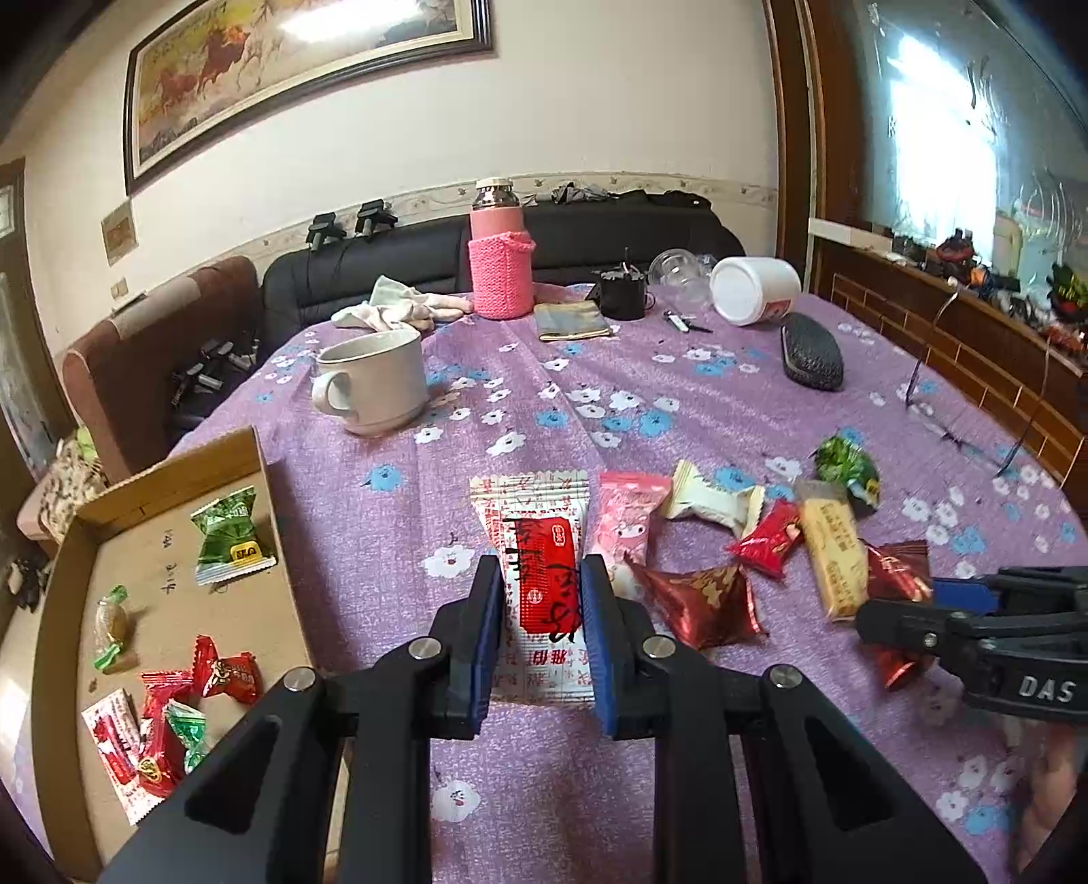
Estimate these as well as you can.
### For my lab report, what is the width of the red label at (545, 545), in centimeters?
1.6 cm

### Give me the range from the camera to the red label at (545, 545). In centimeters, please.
About 11.9 cm from the camera.

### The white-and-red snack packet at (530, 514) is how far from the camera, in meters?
0.128 m or so.

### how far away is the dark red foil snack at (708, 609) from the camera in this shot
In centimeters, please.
The depth is 14.4 cm.

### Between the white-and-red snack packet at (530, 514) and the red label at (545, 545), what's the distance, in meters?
They're about 0.013 m apart.

